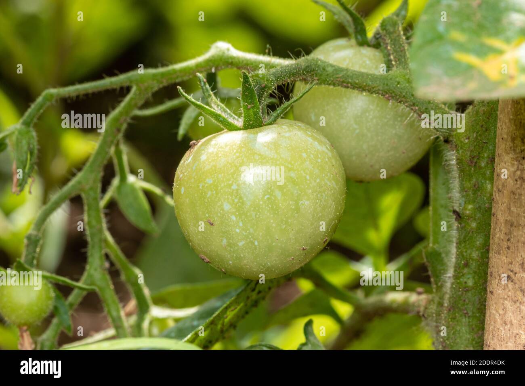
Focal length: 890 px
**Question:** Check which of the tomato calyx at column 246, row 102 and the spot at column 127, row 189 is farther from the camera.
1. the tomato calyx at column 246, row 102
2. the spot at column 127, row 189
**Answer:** 2. the spot at column 127, row 189

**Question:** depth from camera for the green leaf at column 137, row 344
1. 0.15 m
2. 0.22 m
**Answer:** 2. 0.22 m

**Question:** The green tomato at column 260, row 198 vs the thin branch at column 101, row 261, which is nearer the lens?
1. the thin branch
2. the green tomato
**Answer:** 2. the green tomato

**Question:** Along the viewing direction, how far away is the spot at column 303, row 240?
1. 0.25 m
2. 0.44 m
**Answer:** 1. 0.25 m

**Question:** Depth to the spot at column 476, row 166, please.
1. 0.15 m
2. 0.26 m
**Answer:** 2. 0.26 m

